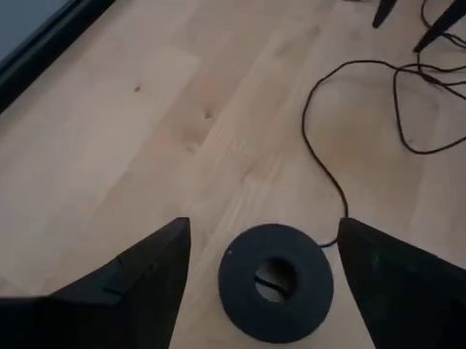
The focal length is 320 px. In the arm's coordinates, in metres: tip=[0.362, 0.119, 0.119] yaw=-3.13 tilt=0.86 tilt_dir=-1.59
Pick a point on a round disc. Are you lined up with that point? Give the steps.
Round disc: at (242, 301)
Going straight down, the gripper lands at: (245, 281)
Error right in the picture ≈ -0.002 m
Error up in the picture ≈ -0.010 m
Picture right, in the arm's axes = (cos(yaw), sin(yaw)) = (cos(-3.13), sin(-3.13)) = (-1.000, -0.012)
Picture up, in the arm's axes = (-sin(yaw), cos(yaw)) = (0.012, -1.000)
Move = error right * picture right + error up * picture up = -0.002 * (-1.000, -0.012) + (-0.010) * (0.012, -1.000) = (0.002, 0.010) m
Goal = tip + move = (0.362, 0.119) + (0.002, 0.010) = (0.364, 0.129) m
Distance to move = sqrt(0.002^2 + 0.010^2) = 0.010 m
Lined up (within 0.02 m)? 0.010 < 0.02, so yes
